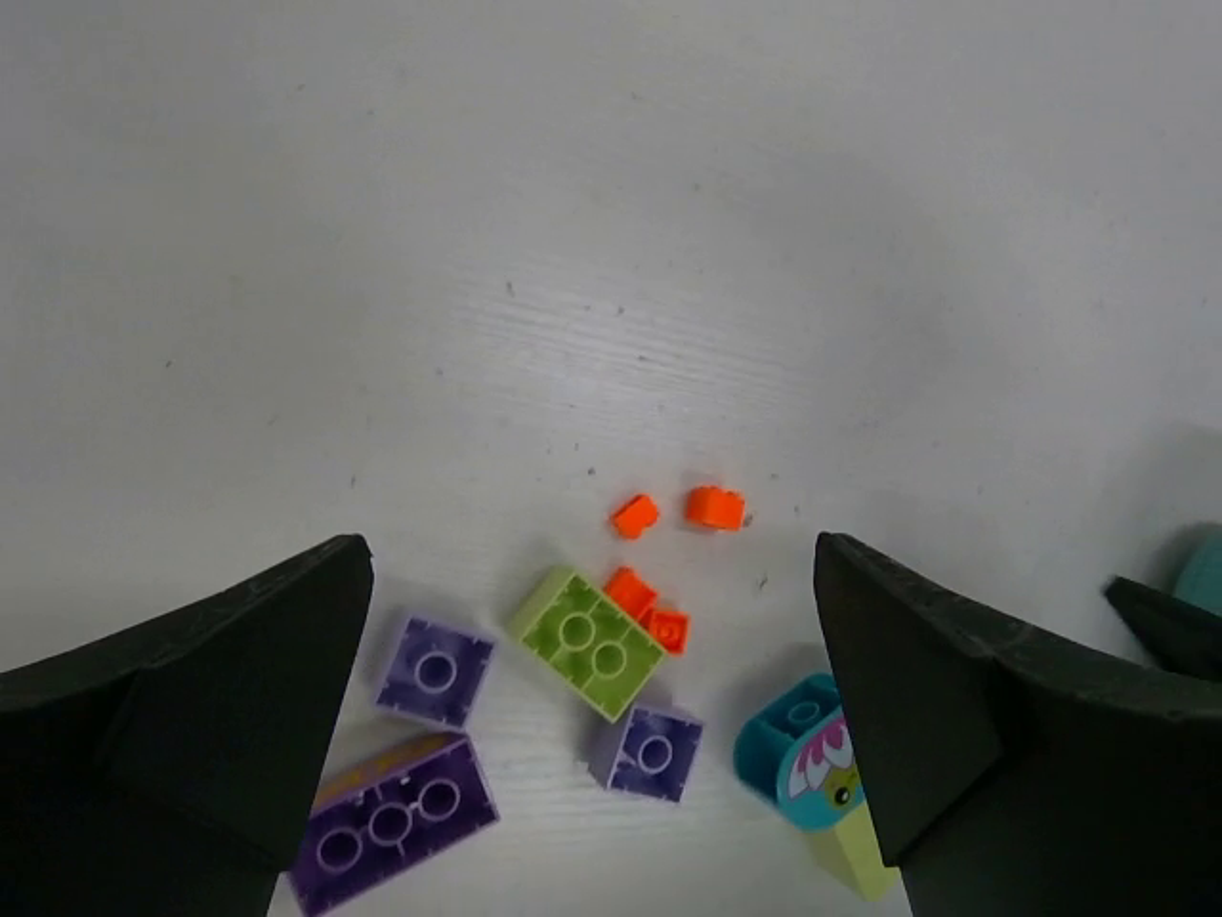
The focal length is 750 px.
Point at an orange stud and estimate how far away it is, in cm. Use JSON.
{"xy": [715, 507], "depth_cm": 28.6}
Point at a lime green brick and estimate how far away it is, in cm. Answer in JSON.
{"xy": [569, 625], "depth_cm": 26.4}
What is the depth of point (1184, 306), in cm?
41.7
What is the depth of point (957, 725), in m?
0.088
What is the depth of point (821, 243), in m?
0.323
